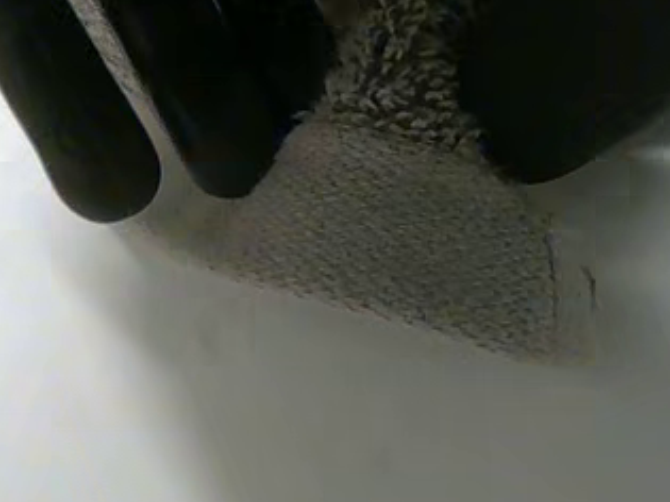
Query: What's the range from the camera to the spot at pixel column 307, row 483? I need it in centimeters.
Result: 11.9 centimeters
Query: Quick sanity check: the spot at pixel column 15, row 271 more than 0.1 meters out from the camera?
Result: Yes
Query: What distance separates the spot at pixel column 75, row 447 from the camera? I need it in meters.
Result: 0.143 meters
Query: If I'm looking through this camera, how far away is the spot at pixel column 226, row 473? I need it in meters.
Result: 0.125 meters
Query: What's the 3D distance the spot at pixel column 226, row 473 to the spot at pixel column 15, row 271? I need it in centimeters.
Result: 9.5 centimeters
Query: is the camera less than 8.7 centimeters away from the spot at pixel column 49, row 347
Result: No
